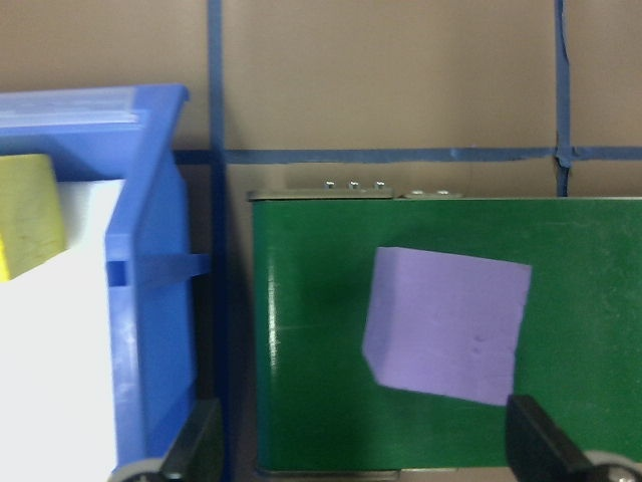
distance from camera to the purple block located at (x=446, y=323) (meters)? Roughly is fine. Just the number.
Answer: 0.25
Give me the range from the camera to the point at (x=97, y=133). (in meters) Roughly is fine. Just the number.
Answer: 0.26
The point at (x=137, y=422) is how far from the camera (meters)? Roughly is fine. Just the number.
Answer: 0.19
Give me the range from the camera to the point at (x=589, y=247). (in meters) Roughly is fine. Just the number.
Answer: 0.25
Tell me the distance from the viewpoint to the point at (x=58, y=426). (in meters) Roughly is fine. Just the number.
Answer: 0.29
